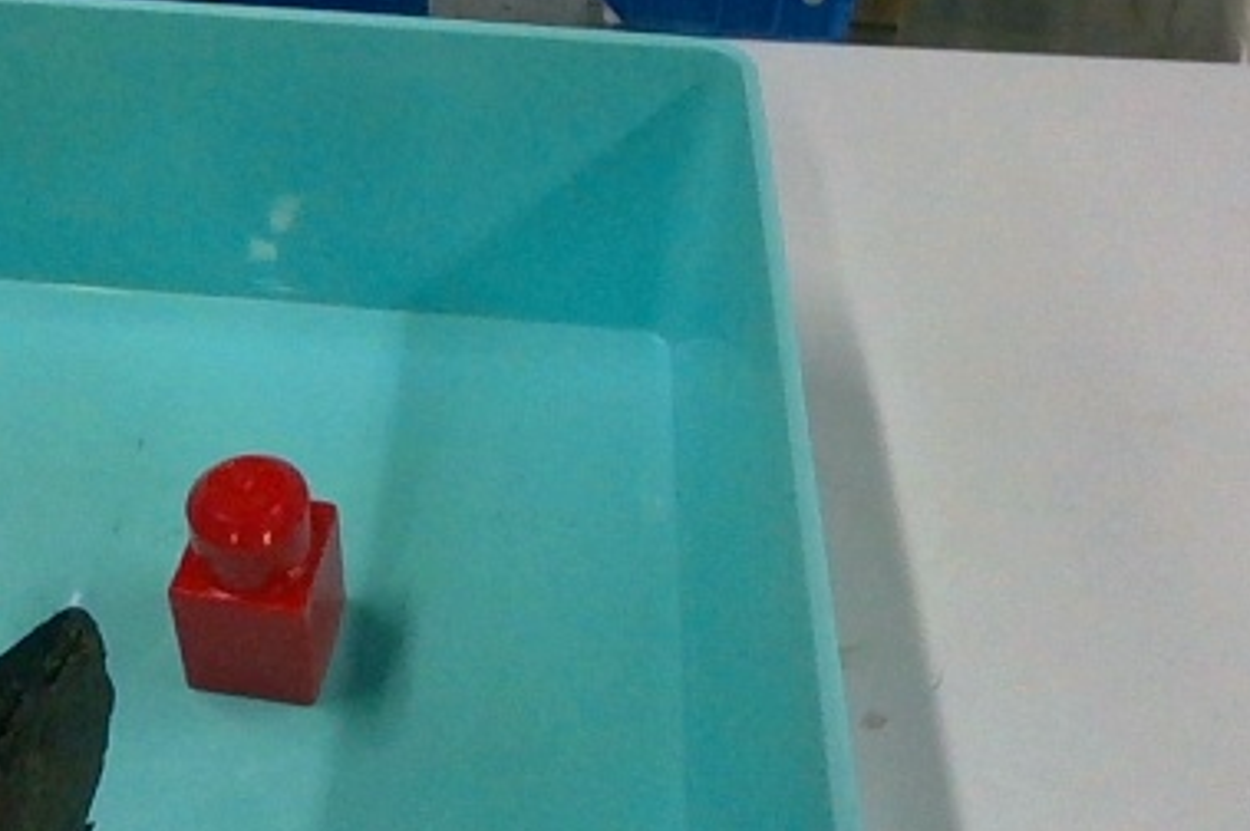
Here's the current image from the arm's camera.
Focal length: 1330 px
What depth does the camera see the red block at 262,582 at?
a. 28.4 cm b. 105.6 cm c. 203.6 cm d. 54.8 cm

a

Let's figure out how wide the red block at 262,582 is.
a. 2.0 cm b. 3.9 cm

b

